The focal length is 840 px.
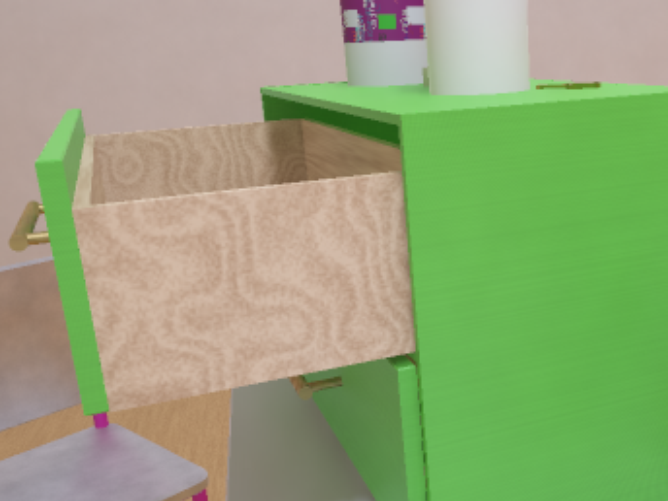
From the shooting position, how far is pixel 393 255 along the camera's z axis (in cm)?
49.4

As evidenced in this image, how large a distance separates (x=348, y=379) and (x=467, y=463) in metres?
0.15

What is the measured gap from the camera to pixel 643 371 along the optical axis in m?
0.54

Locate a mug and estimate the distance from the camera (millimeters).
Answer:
(476, 10), 583 millimeters

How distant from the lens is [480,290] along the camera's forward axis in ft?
1.64

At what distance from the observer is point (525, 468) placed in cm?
53.4

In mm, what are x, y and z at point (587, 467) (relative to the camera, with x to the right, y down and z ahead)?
(170, 147, 547)

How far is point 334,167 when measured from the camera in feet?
2.59

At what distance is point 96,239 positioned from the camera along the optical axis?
455mm

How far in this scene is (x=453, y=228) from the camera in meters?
0.49

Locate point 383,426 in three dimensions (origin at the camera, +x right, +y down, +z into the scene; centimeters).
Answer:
(3.3, 11.7, 56.2)

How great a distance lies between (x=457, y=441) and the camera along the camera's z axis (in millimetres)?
517
